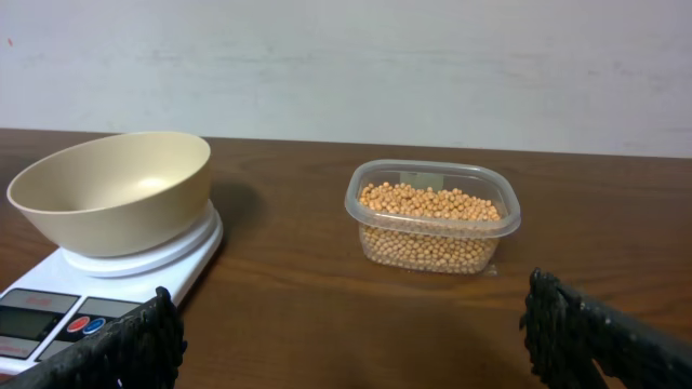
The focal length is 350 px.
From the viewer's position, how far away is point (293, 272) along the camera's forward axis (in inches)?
13.75

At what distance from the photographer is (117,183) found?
394 mm

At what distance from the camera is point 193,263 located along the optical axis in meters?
0.331

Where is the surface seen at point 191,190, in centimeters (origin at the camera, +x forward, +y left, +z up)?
(31.5, 13.5, 0.2)

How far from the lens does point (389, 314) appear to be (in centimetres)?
30.5

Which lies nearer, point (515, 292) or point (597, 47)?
point (515, 292)

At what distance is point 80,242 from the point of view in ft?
0.930

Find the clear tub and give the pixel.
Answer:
(434, 254)

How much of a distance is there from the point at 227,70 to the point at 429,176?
0.404m

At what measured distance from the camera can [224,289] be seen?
1.088 ft

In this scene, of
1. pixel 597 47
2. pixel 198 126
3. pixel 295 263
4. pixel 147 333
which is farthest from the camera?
pixel 198 126

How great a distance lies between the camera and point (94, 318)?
0.280 meters

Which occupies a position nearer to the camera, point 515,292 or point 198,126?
point 515,292

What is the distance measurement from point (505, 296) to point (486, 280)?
0.023 meters

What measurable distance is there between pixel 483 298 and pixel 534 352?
24.9cm

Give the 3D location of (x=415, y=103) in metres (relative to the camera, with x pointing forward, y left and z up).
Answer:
(0.578, -0.121, 0.147)

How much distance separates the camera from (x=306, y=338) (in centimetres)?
28.5

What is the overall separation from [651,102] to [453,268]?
464mm
